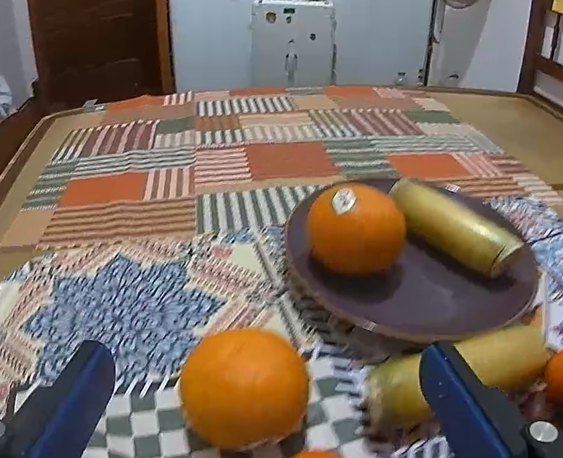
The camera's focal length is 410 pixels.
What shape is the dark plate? Round and shallow
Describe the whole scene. Round orange fruits and yellow-green cylindrical objects sit on a patterned cloth, some of them on a dark plate. A patchwork cover in orange, green and cream stretches out behind them. Dark gripper fingers show at the bottom corners, and a brown door and pale surfaces are in the background.
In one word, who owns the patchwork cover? Unknown
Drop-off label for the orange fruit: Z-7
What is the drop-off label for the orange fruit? Z-7
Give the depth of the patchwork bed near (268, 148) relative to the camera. 91.5 centimetres.
